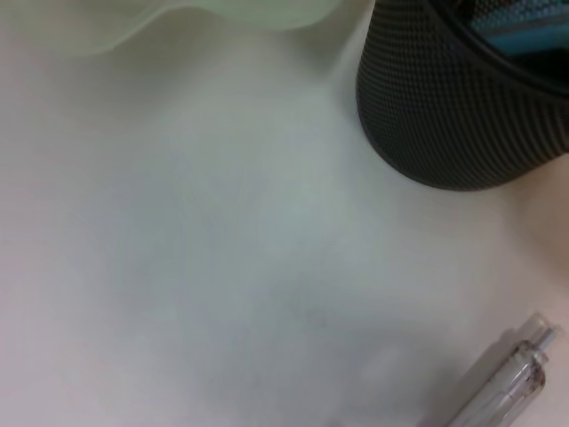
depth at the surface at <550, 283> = 19.5 centimeters
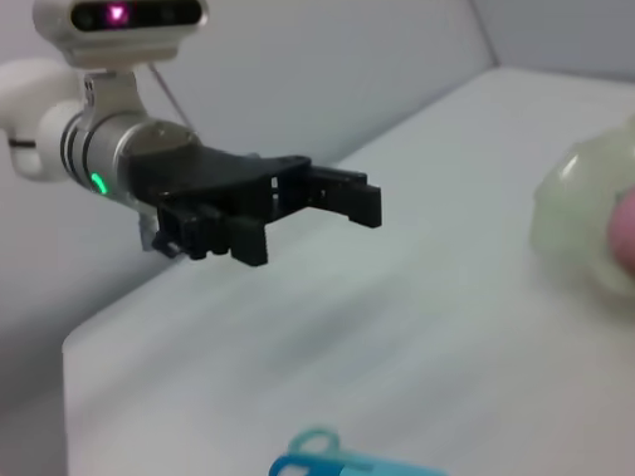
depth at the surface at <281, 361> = 58.8 centimeters
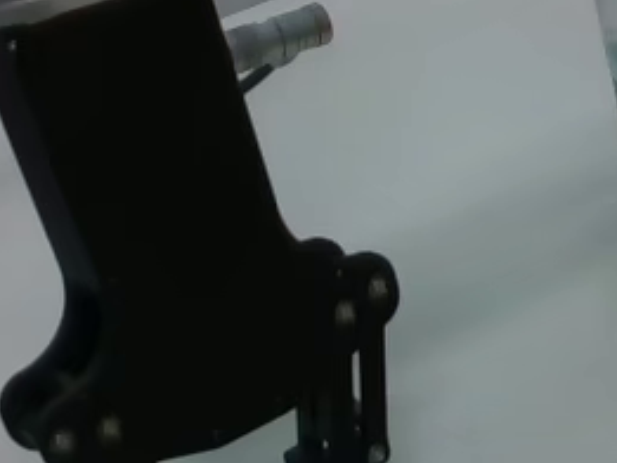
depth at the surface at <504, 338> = 41.7 centimeters
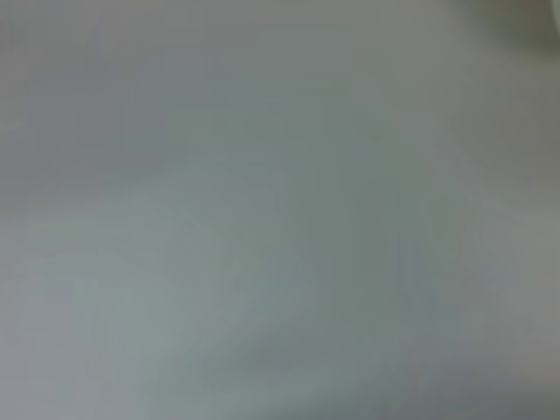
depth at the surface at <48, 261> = 20.6 centimeters
